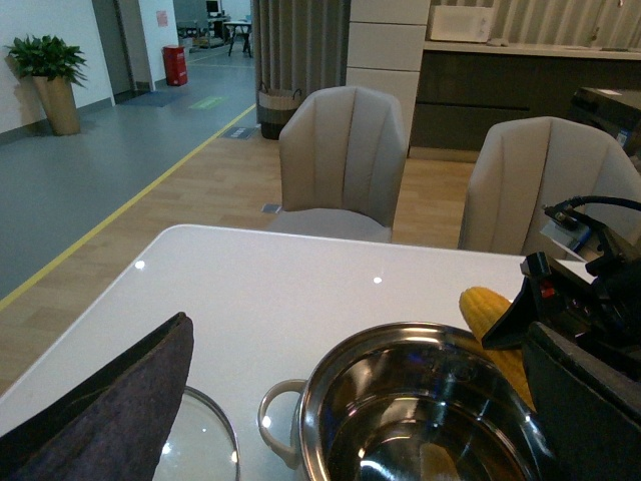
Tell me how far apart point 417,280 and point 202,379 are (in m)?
0.404

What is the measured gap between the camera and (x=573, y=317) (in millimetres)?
247

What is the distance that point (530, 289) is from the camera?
11.05 inches

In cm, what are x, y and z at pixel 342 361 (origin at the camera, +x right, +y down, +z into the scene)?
(2.0, 10.5, 36.9)

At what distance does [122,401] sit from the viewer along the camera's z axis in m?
0.070

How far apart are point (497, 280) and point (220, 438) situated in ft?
1.789

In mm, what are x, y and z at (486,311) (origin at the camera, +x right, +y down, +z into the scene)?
(142, 55, 341)

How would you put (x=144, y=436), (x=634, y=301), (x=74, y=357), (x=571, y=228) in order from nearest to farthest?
1. (x=144, y=436)
2. (x=634, y=301)
3. (x=571, y=228)
4. (x=74, y=357)

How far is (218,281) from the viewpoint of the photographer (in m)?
0.710

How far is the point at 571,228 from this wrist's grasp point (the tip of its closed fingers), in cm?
26.8

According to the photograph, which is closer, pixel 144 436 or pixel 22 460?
pixel 22 460

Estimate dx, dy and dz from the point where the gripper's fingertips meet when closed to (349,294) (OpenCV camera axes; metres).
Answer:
(0.040, 0.059, 0.586)

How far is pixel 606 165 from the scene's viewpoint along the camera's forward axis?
1.091m

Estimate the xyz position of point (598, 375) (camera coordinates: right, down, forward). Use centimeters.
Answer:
(5.5, 2.5, 7.8)

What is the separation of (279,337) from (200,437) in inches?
7.28

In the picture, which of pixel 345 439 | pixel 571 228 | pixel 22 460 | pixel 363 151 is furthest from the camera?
pixel 363 151

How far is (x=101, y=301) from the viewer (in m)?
0.651

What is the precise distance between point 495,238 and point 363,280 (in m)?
0.682

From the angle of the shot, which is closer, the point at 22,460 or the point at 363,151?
the point at 22,460

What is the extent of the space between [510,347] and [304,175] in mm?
1341

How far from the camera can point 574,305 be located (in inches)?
9.89

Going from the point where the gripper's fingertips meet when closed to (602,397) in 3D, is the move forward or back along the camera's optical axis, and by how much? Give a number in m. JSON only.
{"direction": "back", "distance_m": 0.027}

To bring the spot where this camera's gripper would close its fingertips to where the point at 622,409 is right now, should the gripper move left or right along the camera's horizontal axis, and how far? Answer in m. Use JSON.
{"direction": "right", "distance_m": 0.045}

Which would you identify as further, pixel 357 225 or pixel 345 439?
pixel 357 225

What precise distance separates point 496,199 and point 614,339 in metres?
0.991

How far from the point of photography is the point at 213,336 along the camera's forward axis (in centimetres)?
59.0

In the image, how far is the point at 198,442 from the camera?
0.437 metres
